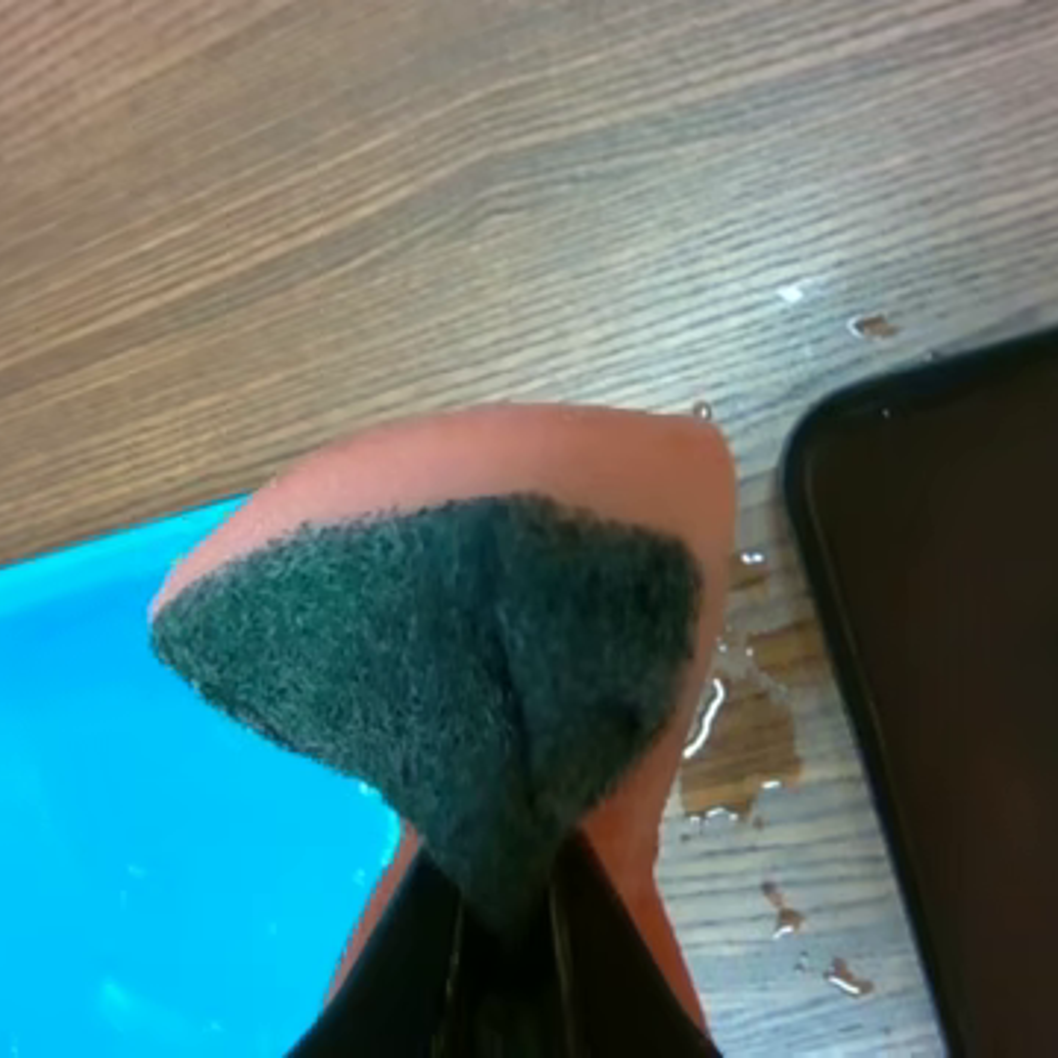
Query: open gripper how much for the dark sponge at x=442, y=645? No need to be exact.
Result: 3 cm.
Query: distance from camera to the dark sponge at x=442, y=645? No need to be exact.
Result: 8 cm.
